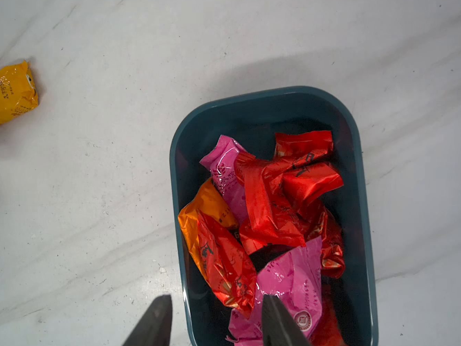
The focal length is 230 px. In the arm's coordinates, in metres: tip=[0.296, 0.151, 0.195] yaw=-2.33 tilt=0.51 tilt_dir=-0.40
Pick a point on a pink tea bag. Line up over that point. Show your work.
Pink tea bag: at (288, 278)
Spot straight below the gripper: (244, 238)
Gap right in the image: about 0.038 m
Gap up in the image: about -0.026 m
Image right, in the arm's axes = (cos(yaw), sin(yaw)) = (cos(-2.33), sin(-2.33)) = (-0.688, -0.725)
Image up, in the arm's axes = (-sin(yaw), cos(yaw)) = (0.725, -0.688)
Move = gap right * image right + gap up * image up = 0.038 * (-0.688, -0.725) + (-0.026) * (0.725, -0.688) = (-0.045, -0.010) m
New position = tip + move = (0.296, 0.151) + (-0.045, -0.010) = (0.251, 0.141) m
Distance to move = sqrt((-0.045)^2 + (-0.010)^2) = 0.046 m
Lined up already (within 0.02 m)? 0.046 >= 0.02, so no
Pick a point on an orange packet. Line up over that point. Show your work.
Orange packet: at (2, 95)
Spot straight below the gripper: (244, 238)
Gap right in the image: about -0.318 m
Gap up in the image: about 0.149 m
Image right, in the arm's axes = (cos(yaw), sin(yaw)) = (cos(-2.33), sin(-2.33)) = (-0.688, -0.725)
Image up, in the arm's axes = (-sin(yaw), cos(yaw)) = (0.725, -0.688)
Move = gap right * image right + gap up * image up = -0.318 * (-0.688, -0.725) + 0.149 * (0.725, -0.688) = (0.327, 0.128) m
New position = tip + move = (0.296, 0.151) + (0.327, 0.128) = (0.623, 0.279) m
Distance to move = sqrt(0.327^2 + 0.128^2) = 0.351 m
Lined up already (within 0.02 m)? 0.351 >= 0.02, so no
